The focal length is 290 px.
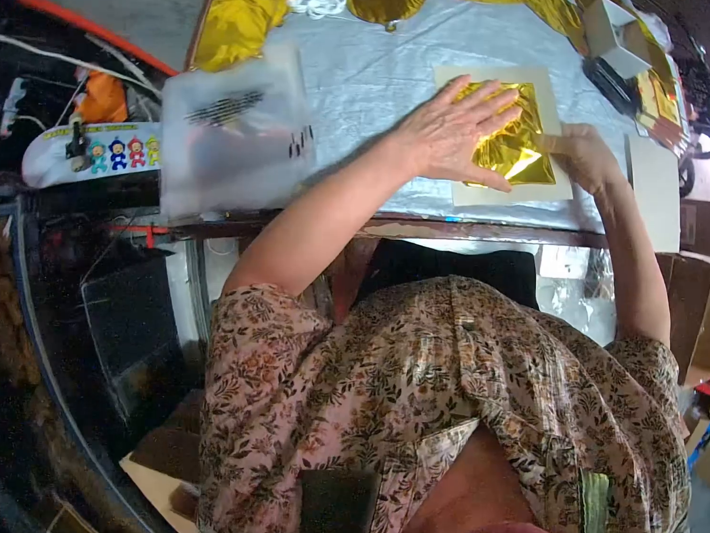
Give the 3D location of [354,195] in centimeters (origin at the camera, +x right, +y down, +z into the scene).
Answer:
(-0.1, -7.2, 29.4)

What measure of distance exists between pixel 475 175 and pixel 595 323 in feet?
4.39

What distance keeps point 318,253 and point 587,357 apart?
313 millimetres

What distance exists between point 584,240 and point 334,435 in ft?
1.31

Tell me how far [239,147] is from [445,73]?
0.29 metres

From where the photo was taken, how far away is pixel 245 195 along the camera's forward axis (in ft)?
1.17

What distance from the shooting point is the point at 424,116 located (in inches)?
11.96

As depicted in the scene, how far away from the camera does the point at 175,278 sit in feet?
3.42

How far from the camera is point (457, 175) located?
31.5cm

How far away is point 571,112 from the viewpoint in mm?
300

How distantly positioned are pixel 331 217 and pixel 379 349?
13.5 centimetres

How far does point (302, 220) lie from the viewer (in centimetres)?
28.9

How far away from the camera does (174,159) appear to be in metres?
0.34

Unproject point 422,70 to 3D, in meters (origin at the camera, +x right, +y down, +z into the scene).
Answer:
(0.084, -0.258, 0.315)

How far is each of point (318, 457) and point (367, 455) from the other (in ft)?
0.11

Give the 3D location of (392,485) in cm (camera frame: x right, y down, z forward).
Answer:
(2.1, 13.5, 14.3)

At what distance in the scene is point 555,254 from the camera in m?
0.87

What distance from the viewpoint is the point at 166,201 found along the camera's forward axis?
351 millimetres
